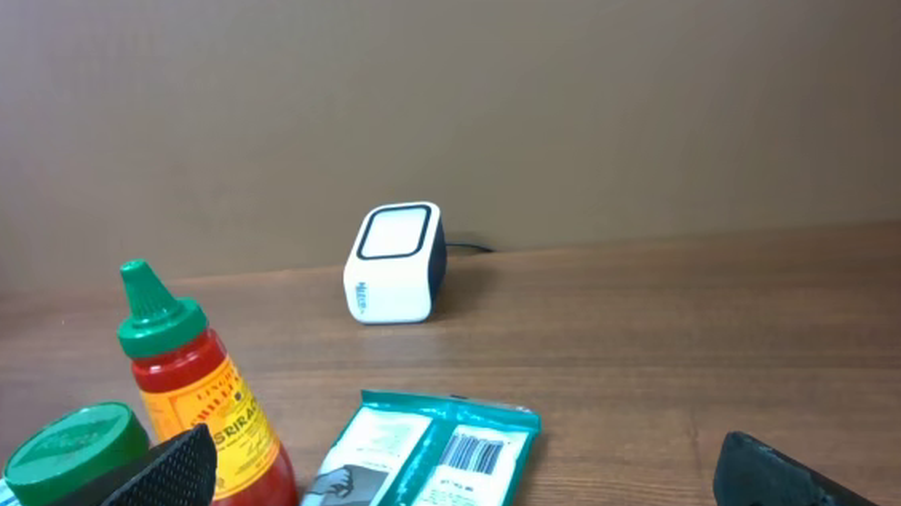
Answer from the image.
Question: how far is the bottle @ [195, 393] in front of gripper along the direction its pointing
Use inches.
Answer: 5.5 in

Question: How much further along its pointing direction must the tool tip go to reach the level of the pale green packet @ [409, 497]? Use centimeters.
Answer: 14.5 cm

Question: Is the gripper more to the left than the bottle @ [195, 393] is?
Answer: No

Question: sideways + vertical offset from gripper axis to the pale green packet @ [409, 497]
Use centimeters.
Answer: 3.4 cm left, 17.4 cm down

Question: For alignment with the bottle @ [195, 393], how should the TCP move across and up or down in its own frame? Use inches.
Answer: 5.5 in left, 3.8 in down

